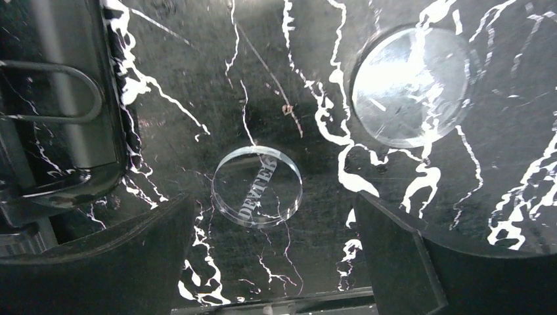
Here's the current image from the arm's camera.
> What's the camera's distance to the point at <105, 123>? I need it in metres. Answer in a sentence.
The point at <105, 123> lies at roughly 0.149 m from the camera.
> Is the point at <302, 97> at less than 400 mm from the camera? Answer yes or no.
yes
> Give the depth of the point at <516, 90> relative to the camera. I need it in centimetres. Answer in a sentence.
The camera sees the point at <516, 90> at a depth of 15.6 cm.
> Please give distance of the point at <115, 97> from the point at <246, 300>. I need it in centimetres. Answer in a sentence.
The distance from the point at <115, 97> to the point at <246, 300> is 19.1 cm.
